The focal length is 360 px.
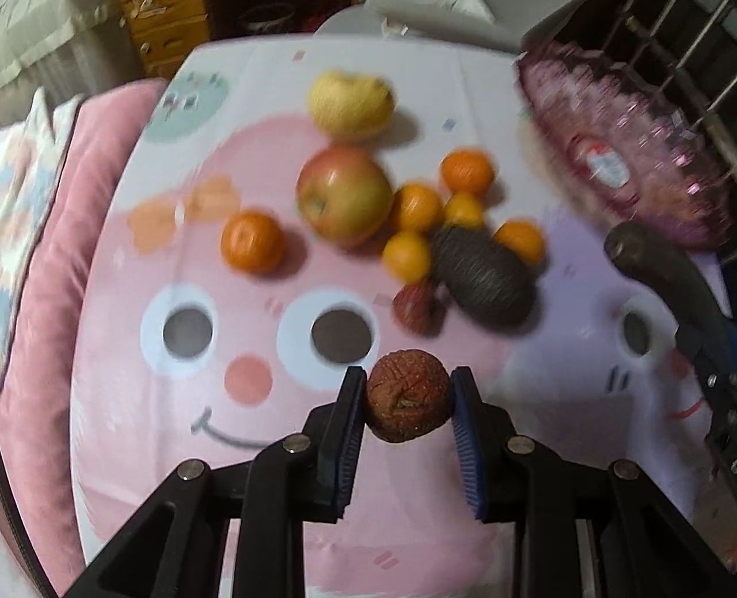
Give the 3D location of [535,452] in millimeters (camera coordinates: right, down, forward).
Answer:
(36, 35, 67)

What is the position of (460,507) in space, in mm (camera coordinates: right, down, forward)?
(58, 140, 201)

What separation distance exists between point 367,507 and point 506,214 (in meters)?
0.25

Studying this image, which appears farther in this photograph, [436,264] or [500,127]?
[500,127]

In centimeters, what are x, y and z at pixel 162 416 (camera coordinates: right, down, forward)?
(-14.9, 8.4, 21.3)

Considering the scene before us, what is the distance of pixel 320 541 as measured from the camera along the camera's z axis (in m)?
0.19

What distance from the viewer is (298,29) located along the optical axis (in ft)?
3.77

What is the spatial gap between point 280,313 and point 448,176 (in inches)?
6.31

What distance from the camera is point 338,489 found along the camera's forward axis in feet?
0.22

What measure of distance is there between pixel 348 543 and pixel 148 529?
0.607 feet

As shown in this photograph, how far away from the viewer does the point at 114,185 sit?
46.0 centimetres

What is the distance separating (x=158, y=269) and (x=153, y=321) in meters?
0.04

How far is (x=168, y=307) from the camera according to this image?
0.24 metres

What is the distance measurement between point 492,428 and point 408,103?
12.93 inches

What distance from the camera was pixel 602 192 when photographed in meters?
0.21

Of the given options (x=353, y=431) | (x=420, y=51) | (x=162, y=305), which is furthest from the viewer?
(x=420, y=51)

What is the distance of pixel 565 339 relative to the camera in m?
0.24

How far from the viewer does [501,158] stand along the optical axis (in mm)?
298

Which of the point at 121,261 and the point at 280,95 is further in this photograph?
the point at 280,95

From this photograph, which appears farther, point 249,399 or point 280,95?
point 280,95

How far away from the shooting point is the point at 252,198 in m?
0.27

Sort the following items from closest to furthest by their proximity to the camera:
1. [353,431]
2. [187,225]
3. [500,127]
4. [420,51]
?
[353,431], [187,225], [500,127], [420,51]

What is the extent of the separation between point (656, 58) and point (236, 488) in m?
0.85
